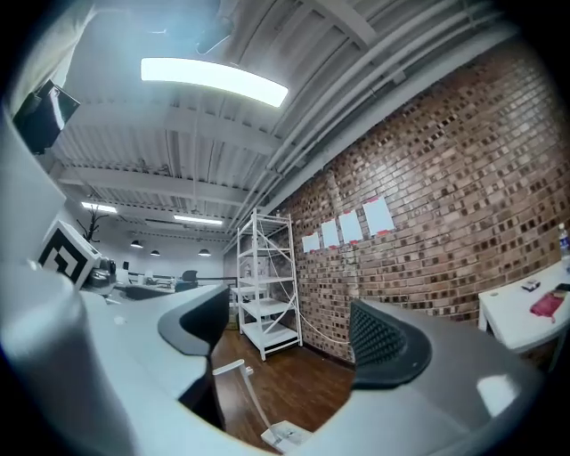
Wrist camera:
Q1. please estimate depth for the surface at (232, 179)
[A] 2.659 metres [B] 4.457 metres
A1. A

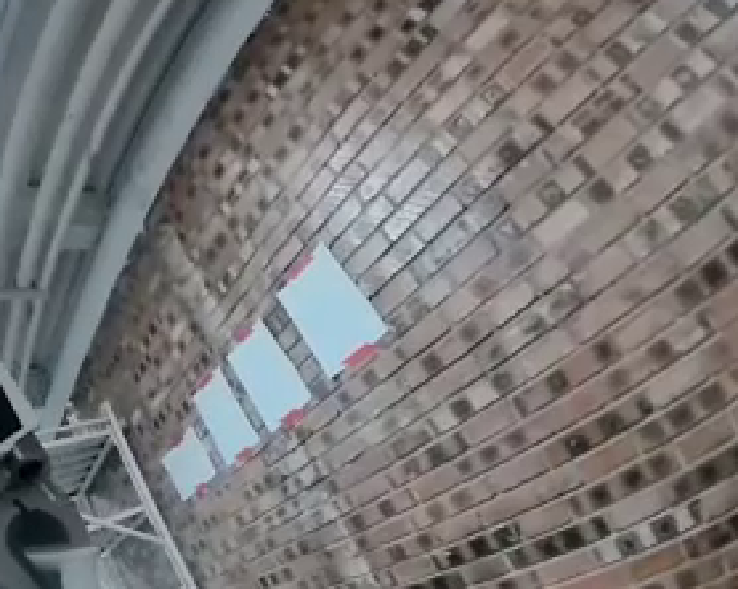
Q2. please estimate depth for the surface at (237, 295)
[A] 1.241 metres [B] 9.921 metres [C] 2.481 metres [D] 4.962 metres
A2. A

